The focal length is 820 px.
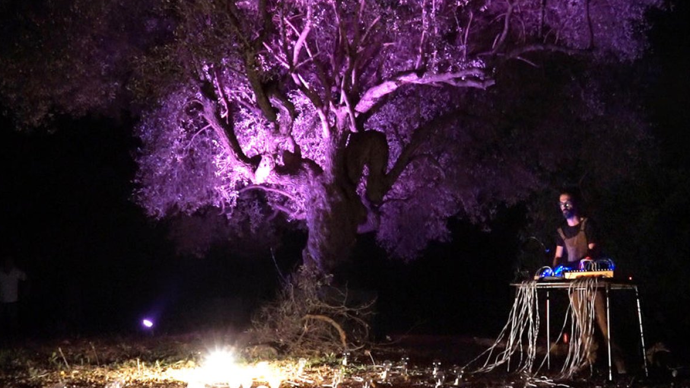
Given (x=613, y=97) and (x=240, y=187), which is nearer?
(x=613, y=97)

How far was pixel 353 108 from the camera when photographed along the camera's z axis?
12.7 metres

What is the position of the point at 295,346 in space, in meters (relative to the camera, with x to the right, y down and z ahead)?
(-0.67, 2.05, 11.04)

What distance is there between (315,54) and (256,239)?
25.2 ft

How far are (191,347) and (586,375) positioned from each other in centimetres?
544

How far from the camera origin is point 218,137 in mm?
14506

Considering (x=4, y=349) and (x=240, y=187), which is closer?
(x=4, y=349)

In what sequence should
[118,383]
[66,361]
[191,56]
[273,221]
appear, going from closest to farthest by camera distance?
[118,383] < [66,361] < [191,56] < [273,221]

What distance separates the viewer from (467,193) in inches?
629

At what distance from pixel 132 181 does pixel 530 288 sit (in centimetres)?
977

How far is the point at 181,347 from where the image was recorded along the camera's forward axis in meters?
11.4

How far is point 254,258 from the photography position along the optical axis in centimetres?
2176

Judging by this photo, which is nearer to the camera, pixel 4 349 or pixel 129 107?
pixel 4 349

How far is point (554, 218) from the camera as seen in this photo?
16539mm

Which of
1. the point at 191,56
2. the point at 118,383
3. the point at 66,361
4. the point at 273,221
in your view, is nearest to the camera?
the point at 118,383

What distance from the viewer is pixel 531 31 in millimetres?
13106

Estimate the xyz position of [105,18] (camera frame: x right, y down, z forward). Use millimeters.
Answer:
(-3654, -2689, 12556)

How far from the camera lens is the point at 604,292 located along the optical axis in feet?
29.4

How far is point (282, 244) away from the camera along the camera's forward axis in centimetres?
2137

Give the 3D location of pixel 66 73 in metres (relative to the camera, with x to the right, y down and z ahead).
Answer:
(-4.04, -1.75, 11.92)

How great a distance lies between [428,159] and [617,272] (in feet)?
23.0

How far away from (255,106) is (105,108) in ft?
10.0

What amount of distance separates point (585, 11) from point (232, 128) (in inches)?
225
